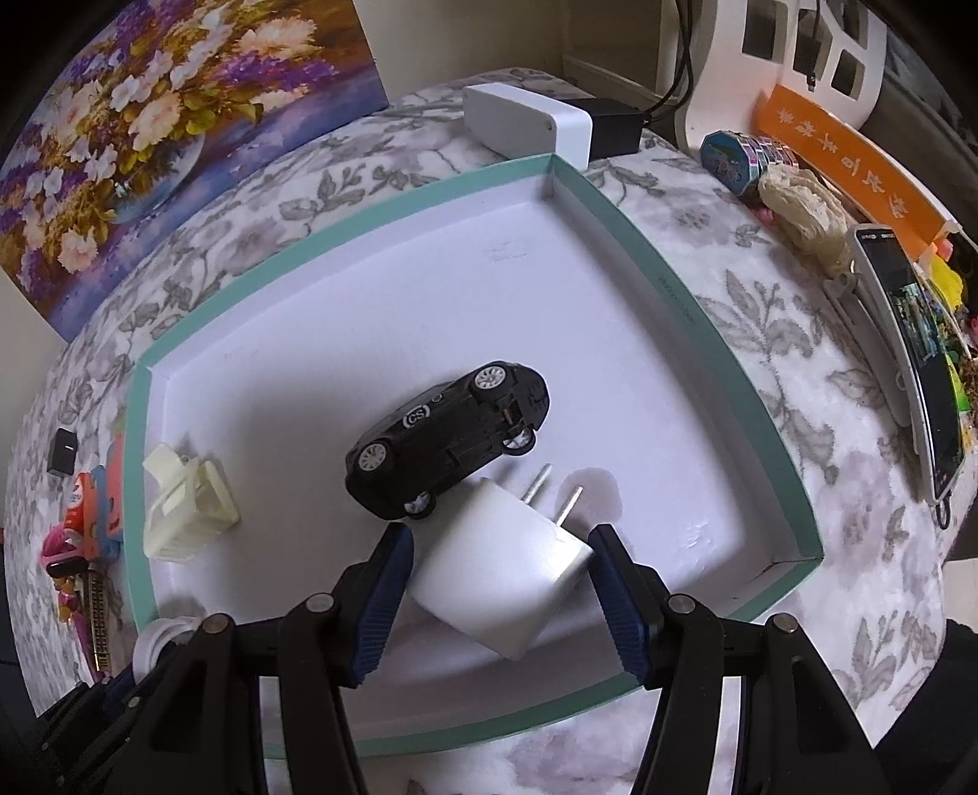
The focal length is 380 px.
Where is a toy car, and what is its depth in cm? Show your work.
Position in the image: (445, 441)
Edges: (354, 499), (542, 379)
Size in the image = sqrt((542 - 354)**2 + (499 - 379)**2) = 223 px
True size ~ 7.3 cm
Distance = focal length * true size / size in the image = 380 * 7.3 / 223 = 12.4 cm
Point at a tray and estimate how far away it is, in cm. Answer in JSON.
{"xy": [672, 293], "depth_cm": 13.6}
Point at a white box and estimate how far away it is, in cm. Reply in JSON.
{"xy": [525, 123], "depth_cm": 17.6}
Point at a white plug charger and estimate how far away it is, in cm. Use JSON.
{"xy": [502, 580], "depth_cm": 9.7}
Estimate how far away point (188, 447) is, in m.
0.165
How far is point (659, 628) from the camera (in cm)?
6.5
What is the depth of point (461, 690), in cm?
11.5
